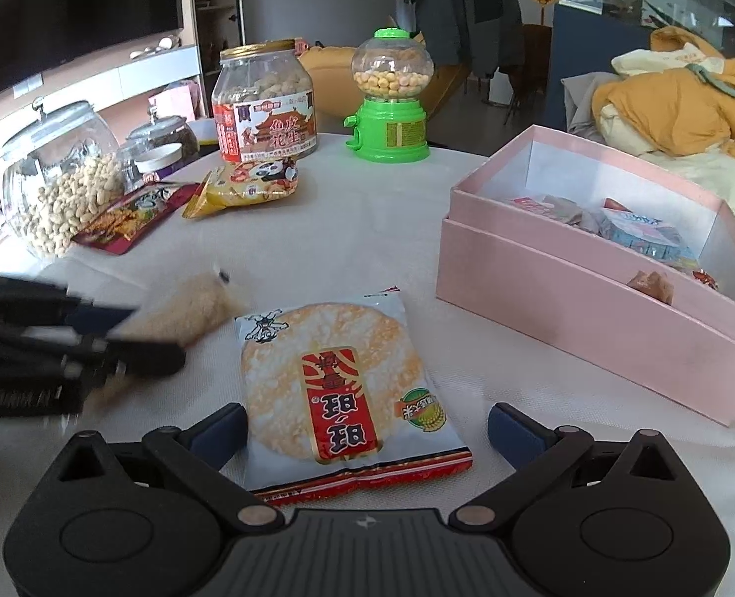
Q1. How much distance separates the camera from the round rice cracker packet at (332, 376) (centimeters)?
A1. 14.5 cm

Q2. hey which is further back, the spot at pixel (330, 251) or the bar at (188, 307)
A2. The spot at pixel (330, 251)

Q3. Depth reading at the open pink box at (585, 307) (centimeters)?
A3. 15.4 cm

